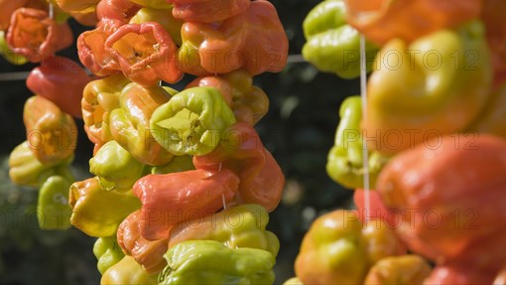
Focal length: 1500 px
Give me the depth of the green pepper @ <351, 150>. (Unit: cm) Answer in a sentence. The green pepper @ <351, 150> appears at a camera distance of 106.8 centimeters.
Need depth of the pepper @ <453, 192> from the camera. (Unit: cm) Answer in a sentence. The picture puts the pepper @ <453, 192> at a depth of 93.9 centimeters.
